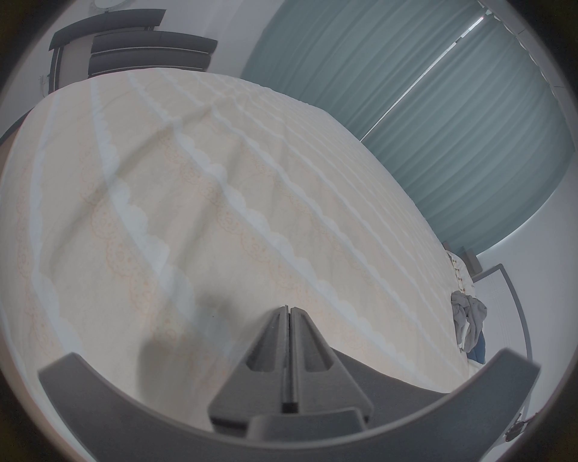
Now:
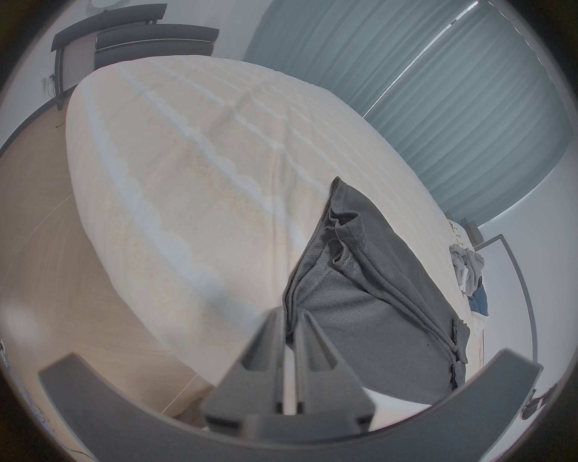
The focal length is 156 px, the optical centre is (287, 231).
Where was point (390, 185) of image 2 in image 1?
[394, 252]
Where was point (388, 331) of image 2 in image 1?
out of view
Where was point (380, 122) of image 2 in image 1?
[378, 146]
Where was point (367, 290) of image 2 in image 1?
out of view
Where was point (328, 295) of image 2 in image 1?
out of view
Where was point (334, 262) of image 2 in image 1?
out of view
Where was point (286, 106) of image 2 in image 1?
[242, 140]
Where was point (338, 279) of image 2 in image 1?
out of view
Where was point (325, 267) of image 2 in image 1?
out of view
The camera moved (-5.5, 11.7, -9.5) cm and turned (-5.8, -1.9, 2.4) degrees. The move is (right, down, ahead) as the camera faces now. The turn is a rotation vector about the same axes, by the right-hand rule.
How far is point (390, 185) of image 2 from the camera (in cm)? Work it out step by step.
Match in image 1: (394, 252)
Lens distortion: too large to triangulate
Depth by eye ≈ 33.6 cm
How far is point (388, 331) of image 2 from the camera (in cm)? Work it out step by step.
Match in image 1: out of view, so can't triangulate
Depth by eye ≈ 12.4 cm
